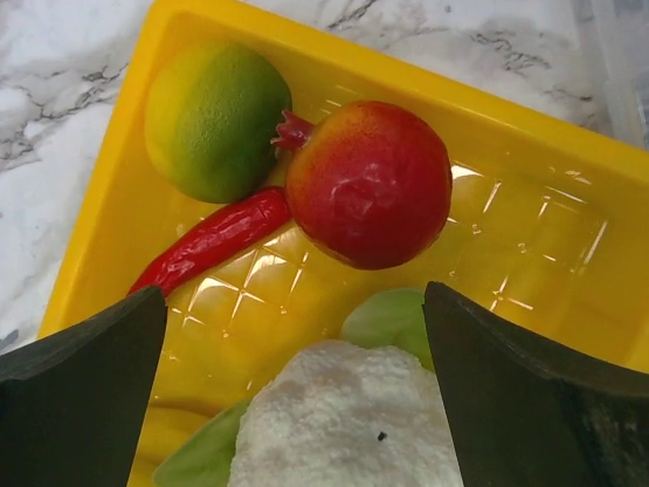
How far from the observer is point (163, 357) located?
27.1cm

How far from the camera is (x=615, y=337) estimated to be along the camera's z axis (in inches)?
7.57

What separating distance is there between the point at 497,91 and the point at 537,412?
0.651ft

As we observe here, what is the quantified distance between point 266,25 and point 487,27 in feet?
0.388

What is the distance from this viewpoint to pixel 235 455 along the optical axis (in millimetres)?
204

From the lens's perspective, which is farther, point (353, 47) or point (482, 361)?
point (353, 47)

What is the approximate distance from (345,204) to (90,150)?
0.180 m

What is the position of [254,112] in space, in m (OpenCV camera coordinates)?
(-0.030, -0.056, 0.196)

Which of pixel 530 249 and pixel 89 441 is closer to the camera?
pixel 89 441

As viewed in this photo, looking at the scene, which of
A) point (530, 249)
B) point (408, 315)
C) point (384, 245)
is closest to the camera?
point (384, 245)

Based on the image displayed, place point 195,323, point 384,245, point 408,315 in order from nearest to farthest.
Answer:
point 384,245 < point 408,315 < point 195,323

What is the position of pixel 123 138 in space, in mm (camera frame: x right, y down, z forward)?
(-90, -47, 200)

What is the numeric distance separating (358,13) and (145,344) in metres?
0.202

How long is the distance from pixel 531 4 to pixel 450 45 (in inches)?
1.70

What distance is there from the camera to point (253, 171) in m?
0.213

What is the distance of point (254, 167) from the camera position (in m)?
0.212

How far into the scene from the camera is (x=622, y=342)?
187 millimetres

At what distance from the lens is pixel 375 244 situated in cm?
18.4

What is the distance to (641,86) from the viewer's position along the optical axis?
0.726 ft

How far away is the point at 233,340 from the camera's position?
0.265 meters

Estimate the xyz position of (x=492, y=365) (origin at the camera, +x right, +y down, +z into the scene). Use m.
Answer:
(0.034, 0.025, 0.094)

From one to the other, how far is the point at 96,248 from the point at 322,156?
0.115 metres

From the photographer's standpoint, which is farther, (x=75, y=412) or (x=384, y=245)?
(x=384, y=245)
